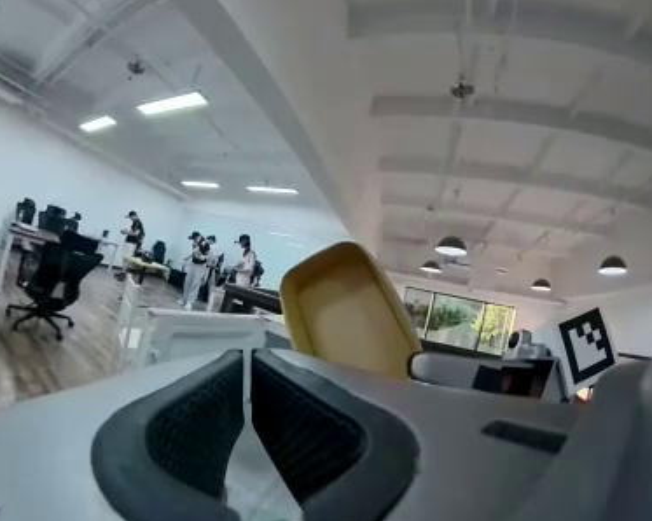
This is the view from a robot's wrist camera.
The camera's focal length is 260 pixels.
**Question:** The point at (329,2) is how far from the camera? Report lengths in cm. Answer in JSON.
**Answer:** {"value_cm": 167}

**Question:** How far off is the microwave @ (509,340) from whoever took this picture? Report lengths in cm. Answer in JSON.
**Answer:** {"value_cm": null}

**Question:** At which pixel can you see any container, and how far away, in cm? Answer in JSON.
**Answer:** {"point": [348, 308], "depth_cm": 29}

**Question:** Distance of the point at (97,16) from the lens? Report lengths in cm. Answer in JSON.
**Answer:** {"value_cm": 150}

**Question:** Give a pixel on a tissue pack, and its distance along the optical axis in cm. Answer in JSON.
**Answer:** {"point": null, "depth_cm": null}

